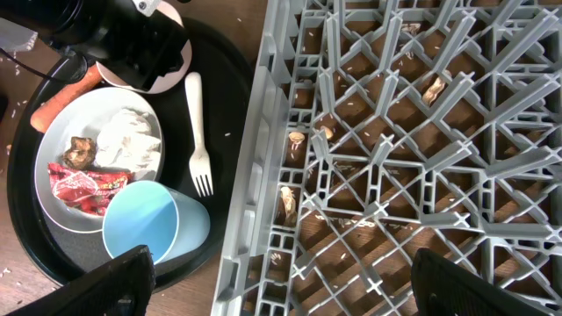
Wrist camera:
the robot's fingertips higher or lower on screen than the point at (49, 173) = lower
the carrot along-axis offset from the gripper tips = 296 mm
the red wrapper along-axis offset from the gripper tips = 232 mm
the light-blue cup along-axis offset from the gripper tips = 182 mm
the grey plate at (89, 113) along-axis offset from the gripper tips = 301 mm
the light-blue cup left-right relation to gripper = left
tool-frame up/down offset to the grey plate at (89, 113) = 34 mm down
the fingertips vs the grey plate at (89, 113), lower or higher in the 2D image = lower
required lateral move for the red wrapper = left
